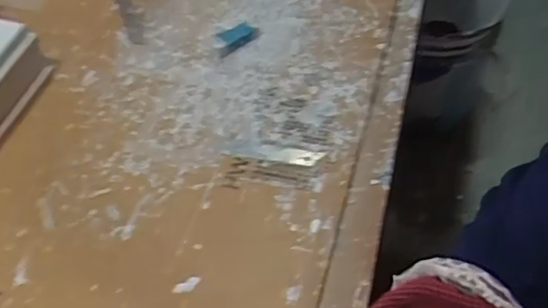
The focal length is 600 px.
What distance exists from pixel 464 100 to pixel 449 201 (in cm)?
31.6

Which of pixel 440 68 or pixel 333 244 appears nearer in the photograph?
pixel 333 244

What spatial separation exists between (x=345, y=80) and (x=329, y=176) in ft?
0.391

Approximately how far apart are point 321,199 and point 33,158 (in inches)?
10.72

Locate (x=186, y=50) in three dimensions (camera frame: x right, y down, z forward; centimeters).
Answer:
(-9.3, -11.0, 64.3)

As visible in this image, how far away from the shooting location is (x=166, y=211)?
0.520 m

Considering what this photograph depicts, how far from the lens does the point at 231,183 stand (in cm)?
53.1

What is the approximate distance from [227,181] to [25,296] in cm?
18.7

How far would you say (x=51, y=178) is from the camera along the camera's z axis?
551mm

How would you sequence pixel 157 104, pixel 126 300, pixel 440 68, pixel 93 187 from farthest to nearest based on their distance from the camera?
pixel 440 68 > pixel 157 104 > pixel 93 187 > pixel 126 300

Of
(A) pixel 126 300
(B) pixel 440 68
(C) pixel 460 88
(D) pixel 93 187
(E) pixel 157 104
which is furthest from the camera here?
(C) pixel 460 88

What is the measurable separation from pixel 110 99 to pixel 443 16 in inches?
35.97

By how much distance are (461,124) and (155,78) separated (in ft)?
3.911

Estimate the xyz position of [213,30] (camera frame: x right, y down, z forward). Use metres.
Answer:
(-0.066, -0.133, 0.650)

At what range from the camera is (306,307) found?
1.491 ft

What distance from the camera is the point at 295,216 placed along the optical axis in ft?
1.659

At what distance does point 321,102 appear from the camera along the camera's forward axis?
58.0 cm

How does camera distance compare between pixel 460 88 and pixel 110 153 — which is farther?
pixel 460 88

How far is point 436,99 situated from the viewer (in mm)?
1536

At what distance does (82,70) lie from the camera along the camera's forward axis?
0.628 meters

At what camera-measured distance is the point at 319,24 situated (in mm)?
646

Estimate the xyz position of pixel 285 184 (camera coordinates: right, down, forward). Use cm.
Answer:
(1.0, 2.7, 52.5)

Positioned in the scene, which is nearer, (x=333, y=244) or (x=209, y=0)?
(x=333, y=244)
